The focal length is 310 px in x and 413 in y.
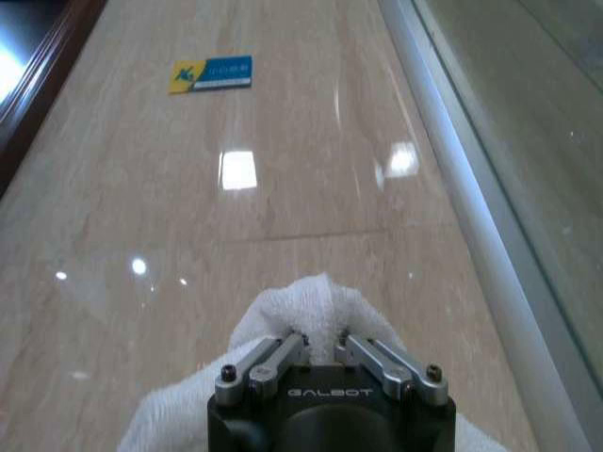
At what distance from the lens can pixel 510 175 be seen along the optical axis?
0.970ft

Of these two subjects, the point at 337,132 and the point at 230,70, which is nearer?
the point at 337,132

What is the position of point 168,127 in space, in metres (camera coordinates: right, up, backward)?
(-0.181, 0.106, -0.406)

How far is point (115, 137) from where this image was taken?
397 millimetres

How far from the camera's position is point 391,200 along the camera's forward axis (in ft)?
1.118

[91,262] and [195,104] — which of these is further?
[195,104]

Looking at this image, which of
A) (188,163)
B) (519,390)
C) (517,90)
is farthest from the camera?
(517,90)

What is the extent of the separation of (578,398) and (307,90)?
384 millimetres

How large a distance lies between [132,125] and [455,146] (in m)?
0.410

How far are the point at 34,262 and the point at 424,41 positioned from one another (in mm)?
516

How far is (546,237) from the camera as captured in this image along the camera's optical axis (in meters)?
0.255

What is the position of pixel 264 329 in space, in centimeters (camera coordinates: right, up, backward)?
(-2.5, -4.6, -19.4)

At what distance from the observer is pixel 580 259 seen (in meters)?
0.293

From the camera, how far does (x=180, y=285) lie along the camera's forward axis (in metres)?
0.294

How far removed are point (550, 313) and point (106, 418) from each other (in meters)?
0.354

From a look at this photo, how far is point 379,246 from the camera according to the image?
0.312 metres

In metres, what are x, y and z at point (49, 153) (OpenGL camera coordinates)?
(-0.324, 0.076, -0.384)

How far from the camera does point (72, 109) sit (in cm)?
42.6

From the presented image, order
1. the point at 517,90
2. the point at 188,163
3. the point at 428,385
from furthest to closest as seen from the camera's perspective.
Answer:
the point at 517,90 > the point at 188,163 > the point at 428,385

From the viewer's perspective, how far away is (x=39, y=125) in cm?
40.1

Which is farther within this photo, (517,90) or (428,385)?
(517,90)

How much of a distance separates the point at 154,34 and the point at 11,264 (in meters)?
0.354

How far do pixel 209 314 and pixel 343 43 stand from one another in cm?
39.7
